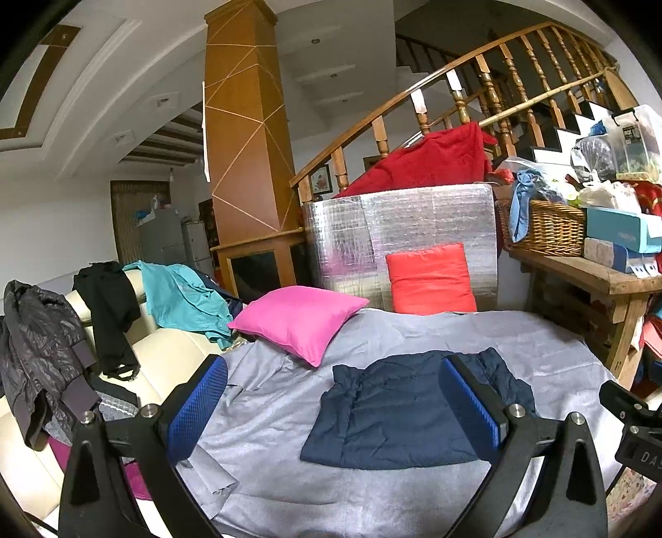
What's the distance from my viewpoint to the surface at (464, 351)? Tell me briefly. Around 70 centimetres.
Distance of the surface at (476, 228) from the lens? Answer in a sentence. Its depth is about 112 centimetres.
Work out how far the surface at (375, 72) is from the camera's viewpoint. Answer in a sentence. The surface at (375, 72) sits about 265 centimetres away.
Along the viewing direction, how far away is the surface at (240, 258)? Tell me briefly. About 127 centimetres from the camera.
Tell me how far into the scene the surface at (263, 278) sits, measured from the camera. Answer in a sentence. The surface at (263, 278) sits about 129 centimetres away.
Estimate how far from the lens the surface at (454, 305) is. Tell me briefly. Roughly 104 centimetres from the viewpoint.
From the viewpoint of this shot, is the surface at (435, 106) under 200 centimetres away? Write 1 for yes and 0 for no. 0
